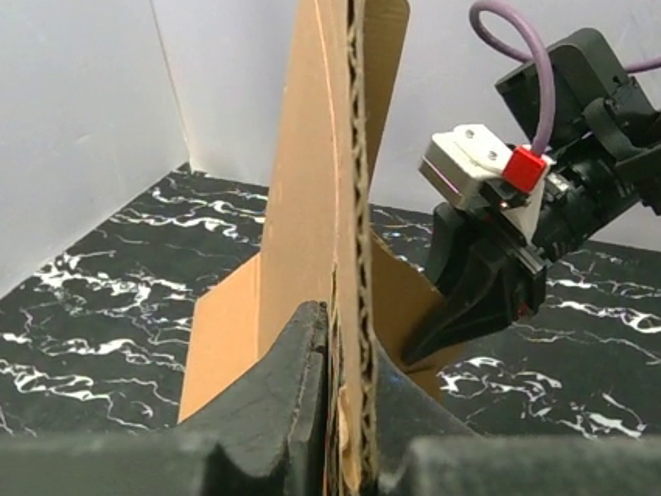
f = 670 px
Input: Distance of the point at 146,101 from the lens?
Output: Around 88.5 cm.
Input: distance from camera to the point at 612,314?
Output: Around 61.0 cm.
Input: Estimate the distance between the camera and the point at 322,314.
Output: Around 13.6 cm.
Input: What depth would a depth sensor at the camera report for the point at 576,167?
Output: Around 40.5 cm.
